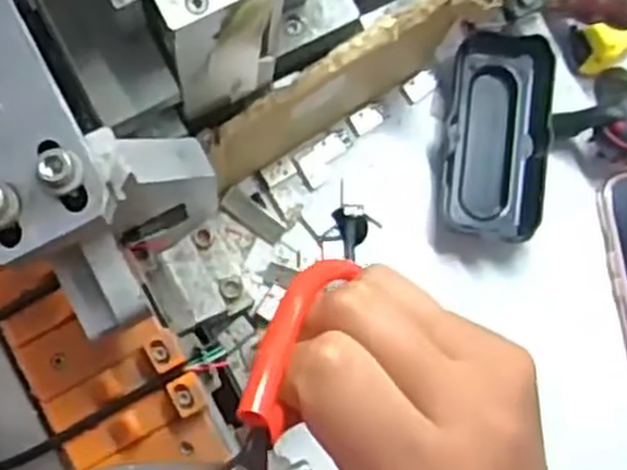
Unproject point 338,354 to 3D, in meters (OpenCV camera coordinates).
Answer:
(0.005, 0.027, 0.183)

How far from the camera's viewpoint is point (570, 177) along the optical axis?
1.559ft

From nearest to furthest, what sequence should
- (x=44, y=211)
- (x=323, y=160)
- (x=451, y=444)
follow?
(x=451, y=444), (x=44, y=211), (x=323, y=160)

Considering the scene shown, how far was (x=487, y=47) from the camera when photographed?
1.523ft

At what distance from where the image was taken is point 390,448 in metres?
0.179

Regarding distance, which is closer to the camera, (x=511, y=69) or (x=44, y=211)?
(x=44, y=211)

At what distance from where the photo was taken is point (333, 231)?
0.442 meters

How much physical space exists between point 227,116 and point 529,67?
0.191 m

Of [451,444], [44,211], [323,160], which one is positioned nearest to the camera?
[451,444]

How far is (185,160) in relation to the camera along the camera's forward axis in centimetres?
27.2

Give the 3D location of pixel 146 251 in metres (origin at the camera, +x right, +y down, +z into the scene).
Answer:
(-0.062, 0.006, 0.304)

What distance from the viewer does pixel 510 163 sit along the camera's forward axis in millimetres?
459

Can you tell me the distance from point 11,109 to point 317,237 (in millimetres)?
230

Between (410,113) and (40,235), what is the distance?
275 millimetres

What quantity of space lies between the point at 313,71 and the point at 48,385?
0.170 m

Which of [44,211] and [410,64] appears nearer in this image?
[44,211]

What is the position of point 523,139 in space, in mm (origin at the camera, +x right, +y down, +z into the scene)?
(113, -51, 458)

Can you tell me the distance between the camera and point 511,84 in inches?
18.31

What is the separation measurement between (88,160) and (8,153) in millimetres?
22

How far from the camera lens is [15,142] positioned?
0.229m

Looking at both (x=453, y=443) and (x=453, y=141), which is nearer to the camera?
(x=453, y=443)

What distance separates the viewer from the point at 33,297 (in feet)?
0.980

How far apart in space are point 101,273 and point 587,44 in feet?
1.048
